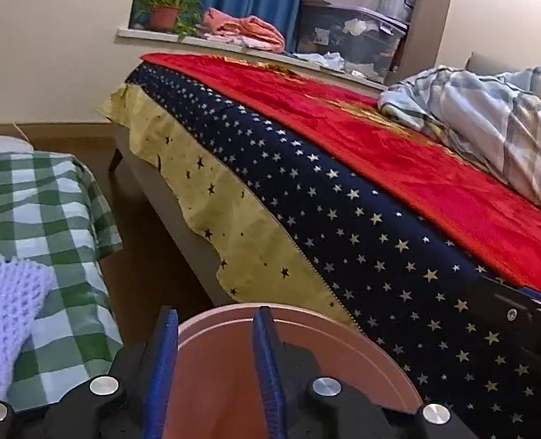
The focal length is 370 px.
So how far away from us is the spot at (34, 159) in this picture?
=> 17.2 in
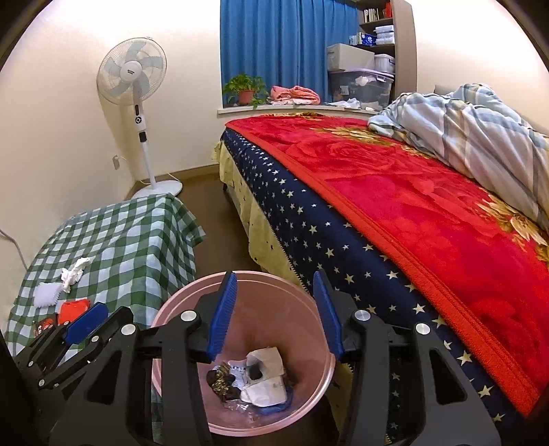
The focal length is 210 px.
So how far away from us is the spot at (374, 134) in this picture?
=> 26.5 in
